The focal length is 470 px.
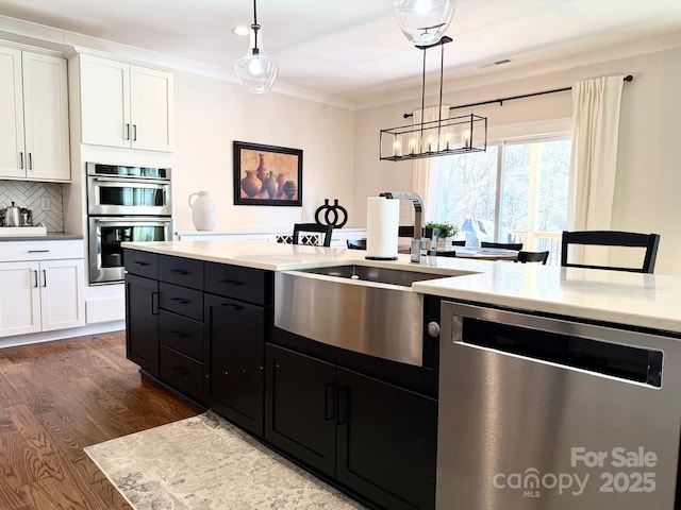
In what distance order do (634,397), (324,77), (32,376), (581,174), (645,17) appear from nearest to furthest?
(634,397) → (32,376) → (645,17) → (581,174) → (324,77)

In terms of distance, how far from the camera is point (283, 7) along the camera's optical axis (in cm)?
361

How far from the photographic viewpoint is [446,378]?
4.53 feet

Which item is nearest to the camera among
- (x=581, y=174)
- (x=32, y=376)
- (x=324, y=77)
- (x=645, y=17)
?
(x=32, y=376)

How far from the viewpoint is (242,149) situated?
218 inches

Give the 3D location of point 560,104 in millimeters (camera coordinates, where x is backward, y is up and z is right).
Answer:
(-4773, 1523, 2223)

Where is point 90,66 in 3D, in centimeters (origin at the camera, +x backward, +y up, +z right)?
(-401, 160, -212)

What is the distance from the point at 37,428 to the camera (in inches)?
93.5

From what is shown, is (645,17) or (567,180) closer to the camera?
(645,17)

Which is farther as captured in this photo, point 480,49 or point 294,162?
point 294,162

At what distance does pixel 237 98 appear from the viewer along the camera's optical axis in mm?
5492

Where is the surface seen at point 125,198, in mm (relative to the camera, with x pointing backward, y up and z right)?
(-4266, 515, -1948)

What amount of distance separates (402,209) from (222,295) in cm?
431

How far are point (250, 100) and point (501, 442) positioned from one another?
5.15 meters

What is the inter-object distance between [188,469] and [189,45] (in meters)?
3.89

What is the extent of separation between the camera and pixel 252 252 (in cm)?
253

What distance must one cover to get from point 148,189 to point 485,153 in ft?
12.1

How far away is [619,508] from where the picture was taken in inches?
42.3

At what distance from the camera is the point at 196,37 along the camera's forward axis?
428 cm

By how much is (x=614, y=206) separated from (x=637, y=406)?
401 cm

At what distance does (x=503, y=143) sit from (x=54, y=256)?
458cm

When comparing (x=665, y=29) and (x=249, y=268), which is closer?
(x=249, y=268)

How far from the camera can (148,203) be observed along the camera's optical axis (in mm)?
4418
